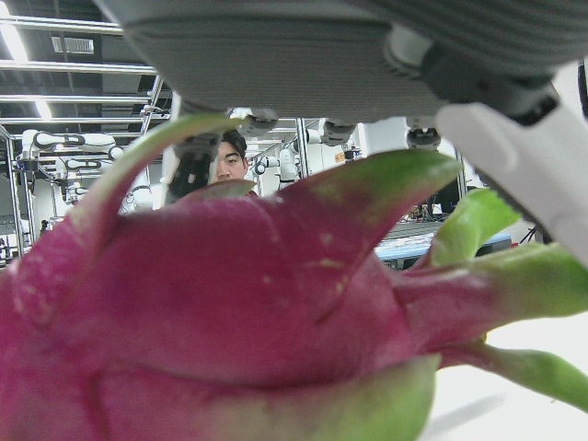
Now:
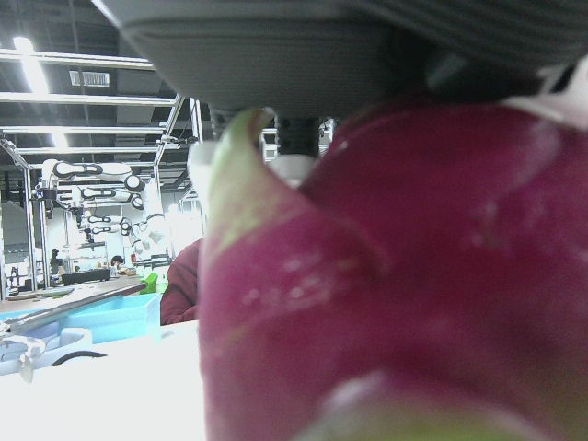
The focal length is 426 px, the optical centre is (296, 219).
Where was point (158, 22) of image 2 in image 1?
moved
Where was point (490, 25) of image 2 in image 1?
on the gripper
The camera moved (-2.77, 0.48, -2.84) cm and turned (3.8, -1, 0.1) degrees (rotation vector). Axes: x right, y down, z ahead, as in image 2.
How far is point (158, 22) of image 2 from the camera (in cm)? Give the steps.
Match in image 1: it moved, so can't triangulate
Depth by eye ≈ 7.5 cm
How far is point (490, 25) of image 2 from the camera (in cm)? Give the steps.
Match in image 1: it moves with the camera, so can't triangulate
Depth by eye ≈ 6.7 cm
